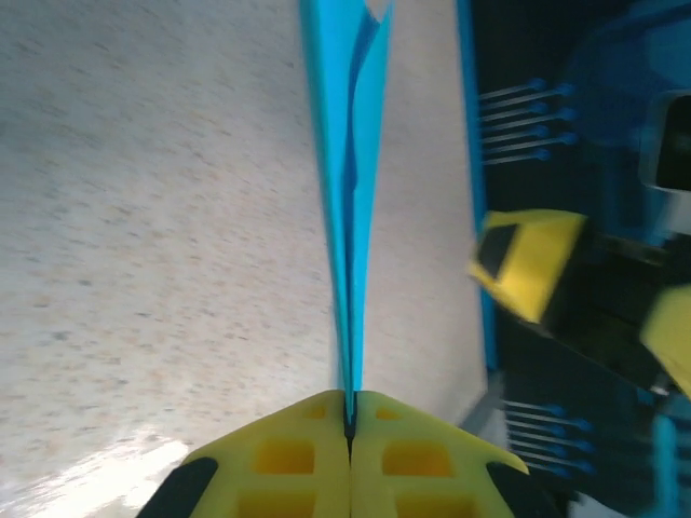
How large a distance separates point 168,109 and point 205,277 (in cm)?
9.9

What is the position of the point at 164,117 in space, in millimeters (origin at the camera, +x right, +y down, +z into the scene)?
(-102, -79, 235)

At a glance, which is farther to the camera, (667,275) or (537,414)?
(537,414)

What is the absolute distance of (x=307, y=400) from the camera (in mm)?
83

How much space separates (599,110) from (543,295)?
1.769ft

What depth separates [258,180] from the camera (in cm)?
29.2

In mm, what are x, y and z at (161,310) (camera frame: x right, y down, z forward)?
(-101, 28, 230)

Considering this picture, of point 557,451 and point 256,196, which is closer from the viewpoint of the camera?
point 256,196

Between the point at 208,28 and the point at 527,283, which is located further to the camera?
the point at 208,28

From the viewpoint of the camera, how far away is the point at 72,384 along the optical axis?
19.3cm

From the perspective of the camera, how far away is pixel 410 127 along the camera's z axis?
48.9cm

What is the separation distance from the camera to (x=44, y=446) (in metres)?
0.183

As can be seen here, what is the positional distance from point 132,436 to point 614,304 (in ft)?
0.822

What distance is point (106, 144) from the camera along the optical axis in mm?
209

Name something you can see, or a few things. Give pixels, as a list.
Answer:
- paper [348, 216]

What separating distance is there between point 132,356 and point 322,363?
0.525 ft

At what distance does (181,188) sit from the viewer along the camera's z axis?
0.797 ft

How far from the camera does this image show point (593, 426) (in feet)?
2.166
